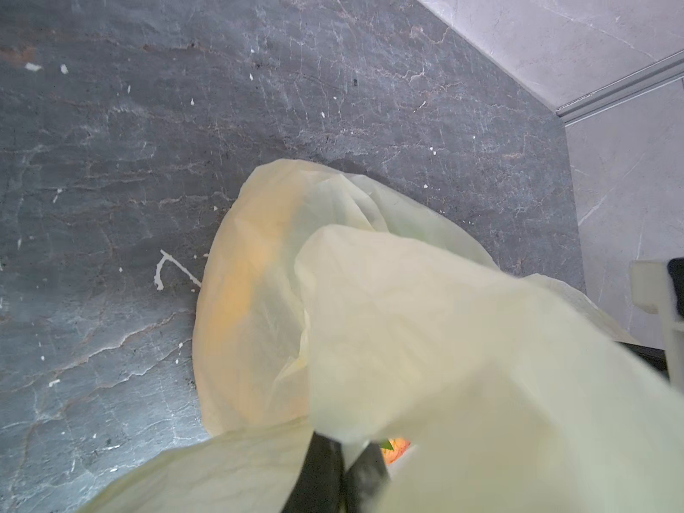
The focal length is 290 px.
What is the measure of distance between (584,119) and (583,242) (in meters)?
0.272

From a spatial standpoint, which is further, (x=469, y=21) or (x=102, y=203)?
(x=469, y=21)

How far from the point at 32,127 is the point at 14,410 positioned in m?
0.150

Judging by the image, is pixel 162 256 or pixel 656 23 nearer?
pixel 162 256

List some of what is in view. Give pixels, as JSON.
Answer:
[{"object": "orange fruit", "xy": [396, 446]}]

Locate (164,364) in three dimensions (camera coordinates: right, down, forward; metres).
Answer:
(-0.118, 0.067, 0.194)

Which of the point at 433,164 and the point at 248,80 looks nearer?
the point at 248,80

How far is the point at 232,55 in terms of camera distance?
0.789 feet

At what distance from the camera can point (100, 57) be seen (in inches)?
7.53

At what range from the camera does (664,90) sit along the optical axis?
552 mm

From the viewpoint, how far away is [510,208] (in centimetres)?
46.8

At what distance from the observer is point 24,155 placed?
0.550 feet

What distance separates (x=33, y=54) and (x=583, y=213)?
0.899 m

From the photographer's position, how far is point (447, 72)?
414 millimetres

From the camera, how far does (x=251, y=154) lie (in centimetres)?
24.1

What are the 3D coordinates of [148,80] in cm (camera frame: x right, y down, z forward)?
(-14.1, -12.0, 20.5)

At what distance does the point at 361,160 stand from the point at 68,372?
0.275 meters

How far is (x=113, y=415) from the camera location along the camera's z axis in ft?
0.584
